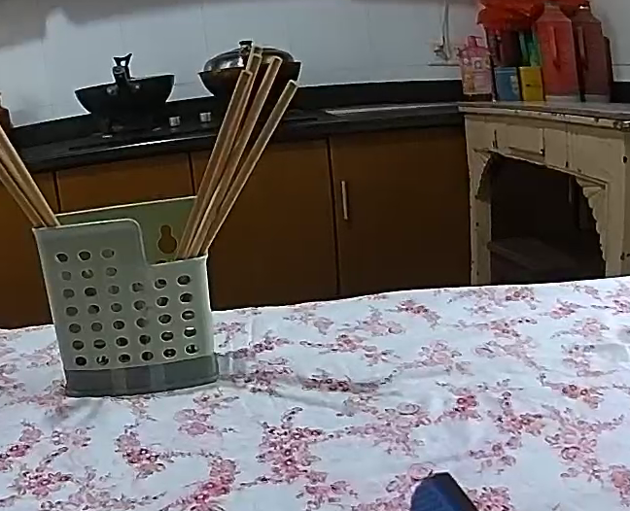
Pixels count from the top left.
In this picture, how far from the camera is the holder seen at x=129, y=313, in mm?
About 442 mm.
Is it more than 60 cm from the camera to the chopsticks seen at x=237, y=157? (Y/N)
N
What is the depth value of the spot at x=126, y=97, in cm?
Estimated at 167.1 cm.
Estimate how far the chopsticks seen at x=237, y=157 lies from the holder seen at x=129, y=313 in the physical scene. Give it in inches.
5.7 in or so.
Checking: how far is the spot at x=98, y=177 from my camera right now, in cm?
Around 155.3 cm.
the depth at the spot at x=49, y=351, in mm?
Around 543 mm.
